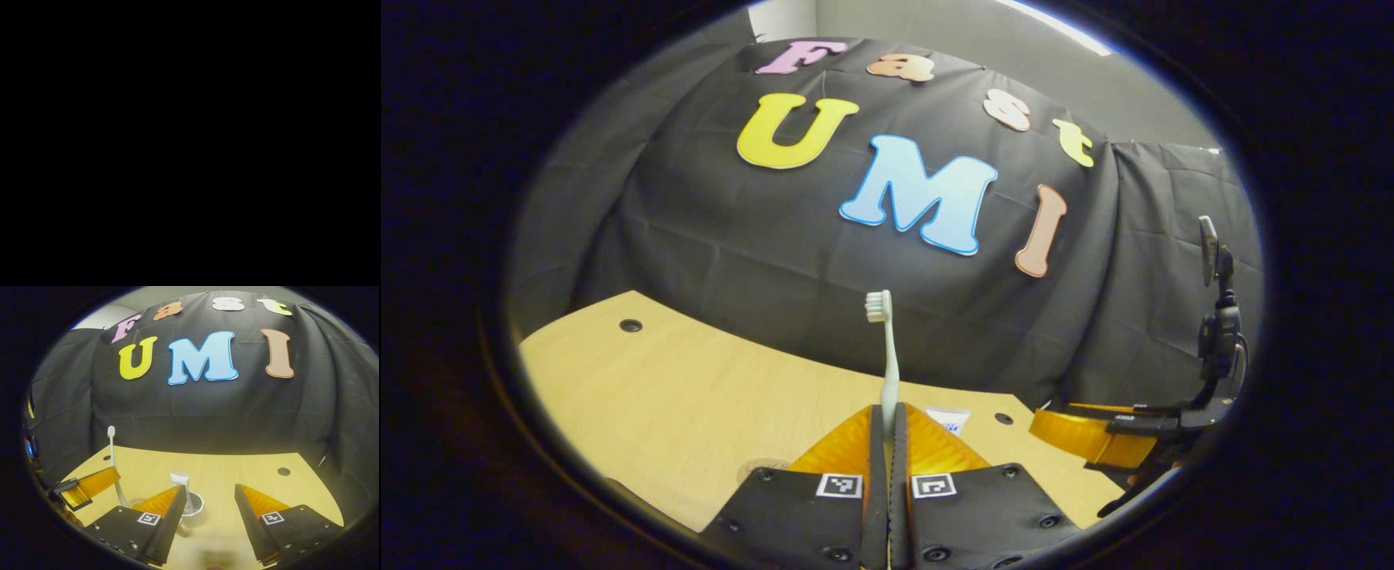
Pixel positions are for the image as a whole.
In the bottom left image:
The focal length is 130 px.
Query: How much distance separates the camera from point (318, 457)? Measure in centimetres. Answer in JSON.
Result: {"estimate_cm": 44.1}
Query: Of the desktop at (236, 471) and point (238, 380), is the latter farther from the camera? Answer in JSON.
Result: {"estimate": true}
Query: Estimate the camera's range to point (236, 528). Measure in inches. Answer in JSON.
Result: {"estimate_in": 7.4}
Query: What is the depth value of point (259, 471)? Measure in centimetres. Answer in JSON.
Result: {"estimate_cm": 38.7}
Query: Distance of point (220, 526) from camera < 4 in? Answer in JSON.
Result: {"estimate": false}
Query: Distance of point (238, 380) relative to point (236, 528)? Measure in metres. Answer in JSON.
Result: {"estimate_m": 0.596}
